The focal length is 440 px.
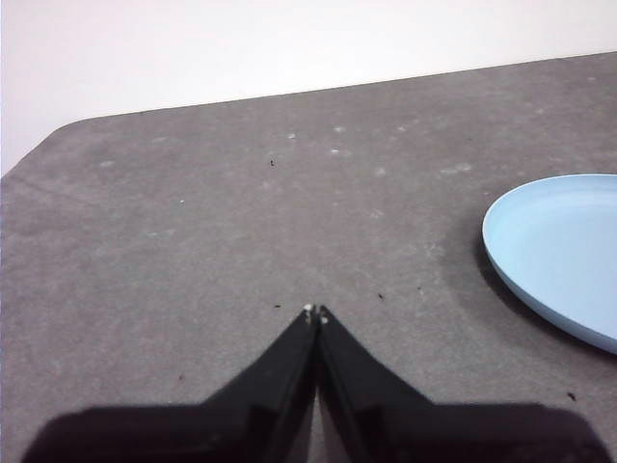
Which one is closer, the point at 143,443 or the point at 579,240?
the point at 143,443

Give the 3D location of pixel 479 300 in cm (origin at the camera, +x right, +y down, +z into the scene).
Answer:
(11.0, 4.6, 29.5)

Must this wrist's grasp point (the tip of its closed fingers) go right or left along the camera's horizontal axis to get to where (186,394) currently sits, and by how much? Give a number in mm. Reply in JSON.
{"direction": "left", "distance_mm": 74}

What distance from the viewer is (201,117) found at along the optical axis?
681 millimetres

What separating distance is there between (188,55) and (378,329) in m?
0.592

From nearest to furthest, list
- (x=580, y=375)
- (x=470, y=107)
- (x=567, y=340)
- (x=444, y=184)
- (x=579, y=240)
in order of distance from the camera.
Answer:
(x=580, y=375) < (x=567, y=340) < (x=579, y=240) < (x=444, y=184) < (x=470, y=107)

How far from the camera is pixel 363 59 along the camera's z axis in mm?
733

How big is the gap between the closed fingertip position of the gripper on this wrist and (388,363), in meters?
0.142

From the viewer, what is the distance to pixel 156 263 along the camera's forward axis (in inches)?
14.35

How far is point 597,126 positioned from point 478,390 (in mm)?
420

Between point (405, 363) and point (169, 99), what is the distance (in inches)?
24.84

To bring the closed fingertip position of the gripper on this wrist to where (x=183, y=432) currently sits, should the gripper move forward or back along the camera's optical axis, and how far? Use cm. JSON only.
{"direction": "back", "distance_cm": 7.9}

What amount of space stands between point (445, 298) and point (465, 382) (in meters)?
0.068

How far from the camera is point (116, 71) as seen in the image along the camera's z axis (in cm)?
69.8

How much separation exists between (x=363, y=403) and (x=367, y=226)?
309 mm

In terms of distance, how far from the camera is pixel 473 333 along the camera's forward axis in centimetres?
27.2

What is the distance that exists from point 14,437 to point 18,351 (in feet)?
0.237

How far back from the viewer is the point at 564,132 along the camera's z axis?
508 millimetres

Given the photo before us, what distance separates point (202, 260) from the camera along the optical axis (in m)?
0.362

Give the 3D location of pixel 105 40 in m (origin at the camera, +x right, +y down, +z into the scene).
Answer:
(-0.322, -0.293, 0.675)

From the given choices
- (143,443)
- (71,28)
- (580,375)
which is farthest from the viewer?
(71,28)

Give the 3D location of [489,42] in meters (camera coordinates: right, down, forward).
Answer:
(0.293, -0.320, 0.744)

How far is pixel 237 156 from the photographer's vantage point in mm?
539

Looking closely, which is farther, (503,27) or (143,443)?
(503,27)

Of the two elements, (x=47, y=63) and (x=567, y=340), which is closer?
(x=567, y=340)

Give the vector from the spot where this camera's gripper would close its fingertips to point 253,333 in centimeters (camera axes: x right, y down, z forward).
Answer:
(-4.1, 4.0, 15.6)

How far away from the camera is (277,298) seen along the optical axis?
1.032 feet
